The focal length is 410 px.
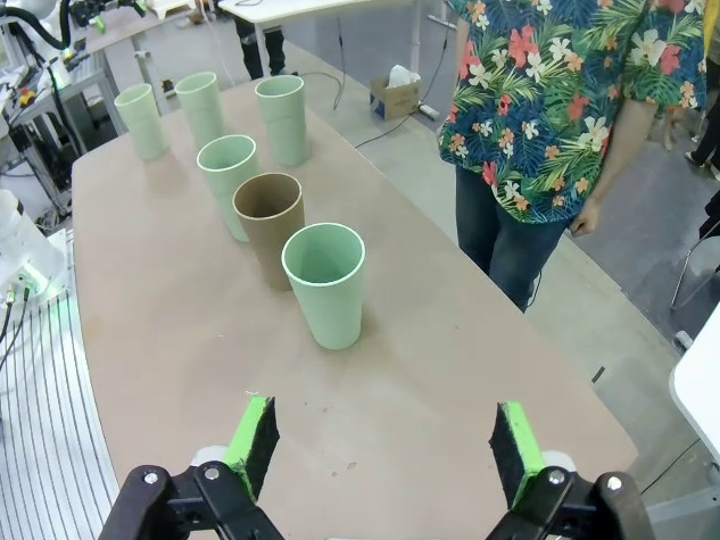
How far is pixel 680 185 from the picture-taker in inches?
84.92

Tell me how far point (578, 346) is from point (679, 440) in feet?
2.056

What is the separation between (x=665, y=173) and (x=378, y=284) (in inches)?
108.83

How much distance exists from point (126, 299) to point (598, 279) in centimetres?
187.6

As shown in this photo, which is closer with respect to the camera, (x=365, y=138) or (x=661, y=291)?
(x=661, y=291)

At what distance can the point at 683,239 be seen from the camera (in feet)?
6.122

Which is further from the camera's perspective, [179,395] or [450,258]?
[450,258]

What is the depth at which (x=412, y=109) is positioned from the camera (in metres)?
2.553

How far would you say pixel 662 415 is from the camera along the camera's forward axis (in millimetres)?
1260

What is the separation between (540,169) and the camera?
2.202 feet

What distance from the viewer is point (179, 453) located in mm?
449

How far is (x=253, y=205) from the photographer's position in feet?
1.737

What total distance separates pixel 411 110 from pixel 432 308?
2284 mm

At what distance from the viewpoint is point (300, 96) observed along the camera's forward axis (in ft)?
2.234

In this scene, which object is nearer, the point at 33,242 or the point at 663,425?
the point at 33,242

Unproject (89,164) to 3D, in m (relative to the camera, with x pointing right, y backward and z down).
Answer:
(-0.693, -0.862, -0.277)

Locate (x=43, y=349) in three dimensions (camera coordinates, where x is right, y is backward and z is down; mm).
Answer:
(-696, -694, 169)

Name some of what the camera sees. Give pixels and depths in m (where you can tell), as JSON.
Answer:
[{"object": "brown cup", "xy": [269, 224], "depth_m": 0.470}, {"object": "end mint cup", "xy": [325, 284]}]
